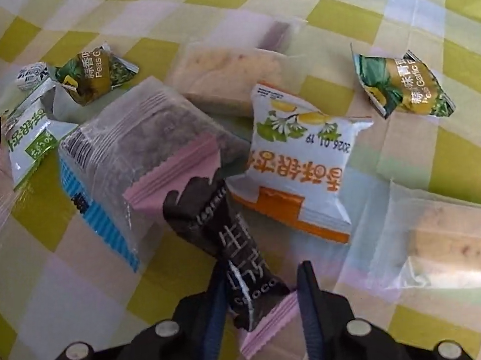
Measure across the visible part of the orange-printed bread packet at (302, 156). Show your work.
Actual span ≈ 5.3 cm
Opposite edges: (284, 223), (316, 108)
Apparent span = √((316 − 284)² + (223 − 108)²) = 119 px
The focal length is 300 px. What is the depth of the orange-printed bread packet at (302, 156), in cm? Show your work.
Depth = focal length × actual span ÷ apparent span = 300 × 5.3 ÷ 119 = 13.4 cm
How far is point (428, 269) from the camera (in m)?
0.12
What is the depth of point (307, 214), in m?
0.13
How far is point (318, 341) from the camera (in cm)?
7.9
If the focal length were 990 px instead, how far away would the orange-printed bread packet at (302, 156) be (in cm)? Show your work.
Depth = focal length × actual span ÷ apparent span = 990 × 5.3 ÷ 119 = 44.1 cm
